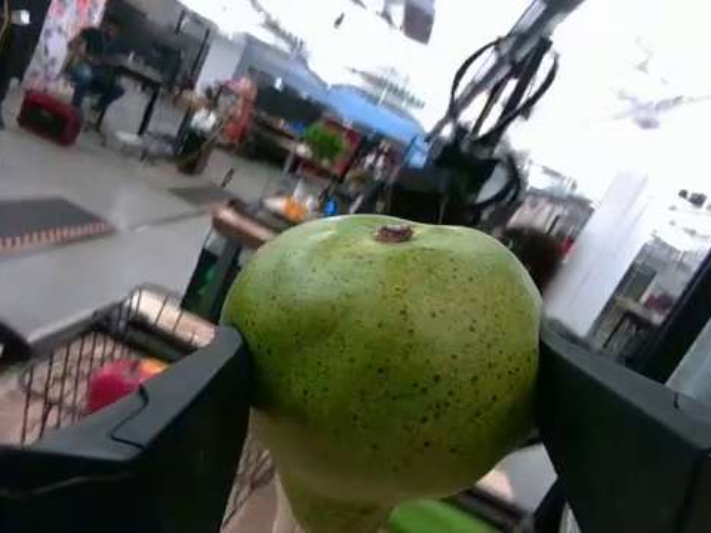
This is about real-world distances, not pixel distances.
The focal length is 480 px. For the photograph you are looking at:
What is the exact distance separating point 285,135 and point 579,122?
3035 millimetres

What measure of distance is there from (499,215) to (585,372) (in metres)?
0.376

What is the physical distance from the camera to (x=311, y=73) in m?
5.170

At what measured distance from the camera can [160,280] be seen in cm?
284.1

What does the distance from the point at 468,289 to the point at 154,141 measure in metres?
5.827

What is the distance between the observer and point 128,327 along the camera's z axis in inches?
28.23

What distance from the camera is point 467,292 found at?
0.304ft

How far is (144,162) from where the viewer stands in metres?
5.198

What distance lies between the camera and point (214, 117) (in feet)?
17.392

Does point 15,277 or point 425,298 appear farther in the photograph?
point 15,277

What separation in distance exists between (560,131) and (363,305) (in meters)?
5.261

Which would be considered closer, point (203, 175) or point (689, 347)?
point (689, 347)

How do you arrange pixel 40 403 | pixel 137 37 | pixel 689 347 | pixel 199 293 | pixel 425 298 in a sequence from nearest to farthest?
pixel 425 298, pixel 40 403, pixel 689 347, pixel 199 293, pixel 137 37

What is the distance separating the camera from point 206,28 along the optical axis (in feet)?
16.756

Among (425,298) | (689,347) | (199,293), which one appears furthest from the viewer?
(199,293)

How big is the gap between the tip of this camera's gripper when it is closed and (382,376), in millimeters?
23

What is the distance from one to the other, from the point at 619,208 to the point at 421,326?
509.9cm

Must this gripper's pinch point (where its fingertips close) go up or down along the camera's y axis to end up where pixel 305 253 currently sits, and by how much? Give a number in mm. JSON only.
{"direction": "up", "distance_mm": 23}

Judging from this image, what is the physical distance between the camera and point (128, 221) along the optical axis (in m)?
3.445

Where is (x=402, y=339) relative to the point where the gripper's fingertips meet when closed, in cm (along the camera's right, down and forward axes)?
(-0.2, -0.7, -2.2)

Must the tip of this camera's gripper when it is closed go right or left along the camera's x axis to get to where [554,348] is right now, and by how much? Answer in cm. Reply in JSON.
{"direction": "right", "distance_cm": 2.9}

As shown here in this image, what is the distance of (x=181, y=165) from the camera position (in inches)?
210.69

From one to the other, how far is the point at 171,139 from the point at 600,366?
5835mm

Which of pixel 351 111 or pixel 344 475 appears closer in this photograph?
pixel 344 475

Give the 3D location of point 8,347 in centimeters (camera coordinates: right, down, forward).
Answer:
(-40.1, 9.3, 54.7)

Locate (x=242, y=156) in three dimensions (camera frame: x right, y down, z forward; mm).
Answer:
(-1276, -1243, 5409)

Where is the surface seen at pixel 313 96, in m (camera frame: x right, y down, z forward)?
(-0.458, -1.840, 5.211)
